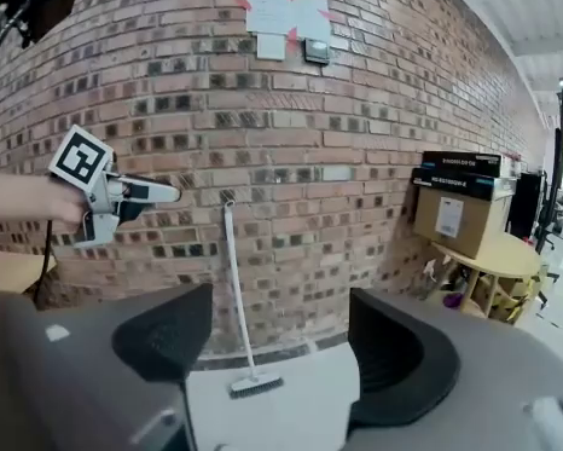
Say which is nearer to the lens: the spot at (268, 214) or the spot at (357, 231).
the spot at (268, 214)
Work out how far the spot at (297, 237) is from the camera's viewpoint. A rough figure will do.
roughly 671 millimeters
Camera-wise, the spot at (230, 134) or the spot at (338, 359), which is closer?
the spot at (230, 134)
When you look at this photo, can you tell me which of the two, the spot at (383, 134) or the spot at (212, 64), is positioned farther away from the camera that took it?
the spot at (383, 134)
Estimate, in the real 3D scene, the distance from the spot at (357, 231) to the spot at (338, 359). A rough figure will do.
roughly 773 millimeters
